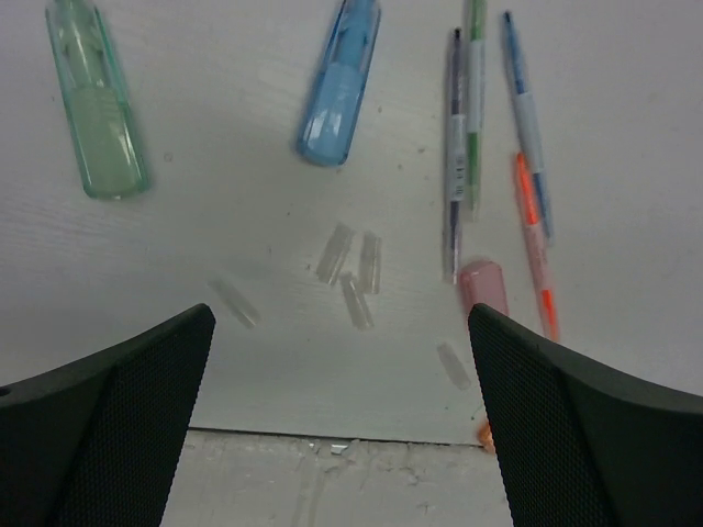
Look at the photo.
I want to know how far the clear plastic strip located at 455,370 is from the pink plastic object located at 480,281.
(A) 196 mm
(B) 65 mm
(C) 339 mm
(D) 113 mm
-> B
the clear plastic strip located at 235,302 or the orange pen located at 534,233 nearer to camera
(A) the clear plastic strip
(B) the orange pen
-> A
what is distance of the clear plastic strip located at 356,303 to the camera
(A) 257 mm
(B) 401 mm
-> A
